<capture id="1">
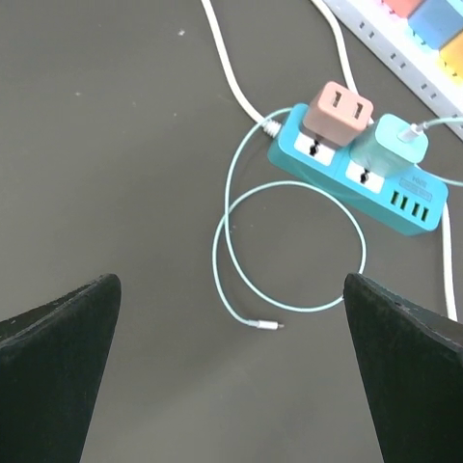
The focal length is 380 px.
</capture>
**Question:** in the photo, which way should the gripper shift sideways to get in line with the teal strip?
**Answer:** Right.

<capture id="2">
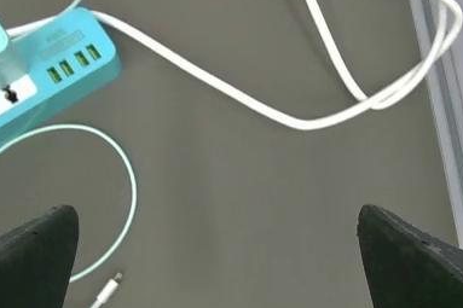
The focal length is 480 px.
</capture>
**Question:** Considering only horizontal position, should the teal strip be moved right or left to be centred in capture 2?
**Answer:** Right.

